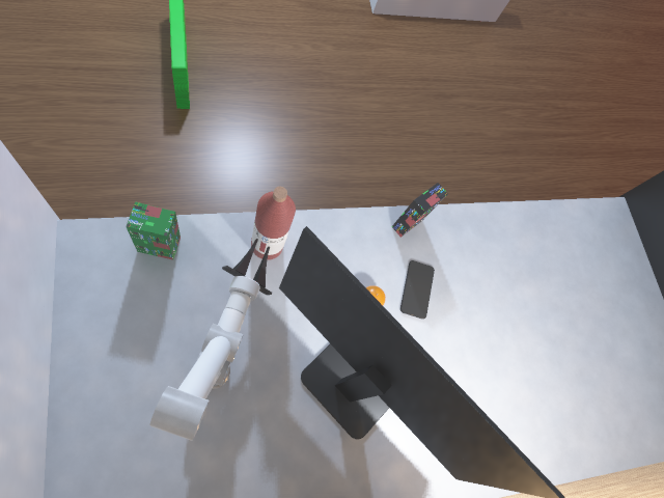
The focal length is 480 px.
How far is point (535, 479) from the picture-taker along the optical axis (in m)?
0.740

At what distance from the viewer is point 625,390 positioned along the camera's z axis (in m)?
1.379

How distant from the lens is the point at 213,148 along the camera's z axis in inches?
82.82

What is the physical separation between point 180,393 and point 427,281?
0.808m

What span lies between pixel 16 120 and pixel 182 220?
1214 mm

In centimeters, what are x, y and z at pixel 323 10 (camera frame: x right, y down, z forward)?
(-4.7, -127.1, 253.6)

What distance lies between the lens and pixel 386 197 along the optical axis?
7.250 feet

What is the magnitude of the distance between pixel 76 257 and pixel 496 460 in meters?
1.041

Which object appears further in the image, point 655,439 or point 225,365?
point 655,439

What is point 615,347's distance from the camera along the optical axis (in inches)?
56.07

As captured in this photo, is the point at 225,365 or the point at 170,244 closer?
the point at 225,365

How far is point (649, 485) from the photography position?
109.0cm

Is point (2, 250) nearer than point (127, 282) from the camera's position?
Yes

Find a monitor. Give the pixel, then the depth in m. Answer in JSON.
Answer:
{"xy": [395, 372], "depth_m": 0.896}

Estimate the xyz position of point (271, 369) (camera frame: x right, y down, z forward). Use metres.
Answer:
(-0.151, 0.301, 1.184)

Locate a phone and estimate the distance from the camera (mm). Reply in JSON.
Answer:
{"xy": [417, 289], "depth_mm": 1339}

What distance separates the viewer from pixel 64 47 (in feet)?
6.961

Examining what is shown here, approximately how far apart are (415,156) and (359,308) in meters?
1.645

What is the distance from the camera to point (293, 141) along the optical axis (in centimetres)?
220.7

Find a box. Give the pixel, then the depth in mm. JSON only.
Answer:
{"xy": [154, 230], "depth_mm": 1076}
